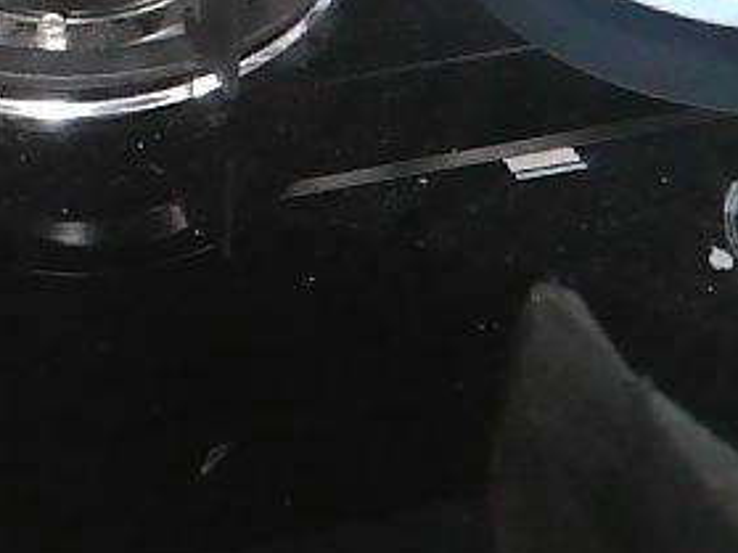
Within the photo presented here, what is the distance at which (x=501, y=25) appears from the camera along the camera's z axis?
1.287ft

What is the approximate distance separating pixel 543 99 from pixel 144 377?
0.471 feet

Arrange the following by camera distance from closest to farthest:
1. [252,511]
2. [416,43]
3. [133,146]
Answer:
[252,511]
[133,146]
[416,43]

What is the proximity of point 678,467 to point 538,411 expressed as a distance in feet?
0.065

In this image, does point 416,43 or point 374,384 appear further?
point 416,43

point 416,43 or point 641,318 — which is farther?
point 416,43

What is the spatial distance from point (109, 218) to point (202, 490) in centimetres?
8.0

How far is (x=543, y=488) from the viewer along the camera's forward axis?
108 mm

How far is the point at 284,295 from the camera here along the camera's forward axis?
326mm

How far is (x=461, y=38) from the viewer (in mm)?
388

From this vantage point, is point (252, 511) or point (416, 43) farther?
point (416, 43)

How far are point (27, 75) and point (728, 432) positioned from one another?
0.197m

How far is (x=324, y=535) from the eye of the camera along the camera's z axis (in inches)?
11.44

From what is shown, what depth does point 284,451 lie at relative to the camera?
0.301 m

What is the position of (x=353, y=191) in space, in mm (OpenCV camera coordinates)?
(-4, -23, 348)

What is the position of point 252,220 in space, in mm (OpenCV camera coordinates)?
(-30, -14, 339)

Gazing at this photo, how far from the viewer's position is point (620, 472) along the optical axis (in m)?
0.097

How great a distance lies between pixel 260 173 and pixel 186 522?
102mm

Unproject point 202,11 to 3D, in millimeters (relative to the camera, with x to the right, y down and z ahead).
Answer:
(-44, -71, 342)

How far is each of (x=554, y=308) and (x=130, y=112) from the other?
0.262m

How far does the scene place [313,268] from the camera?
332 millimetres

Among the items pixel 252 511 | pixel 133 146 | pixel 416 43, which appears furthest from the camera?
pixel 416 43

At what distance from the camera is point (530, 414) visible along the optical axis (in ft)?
0.363
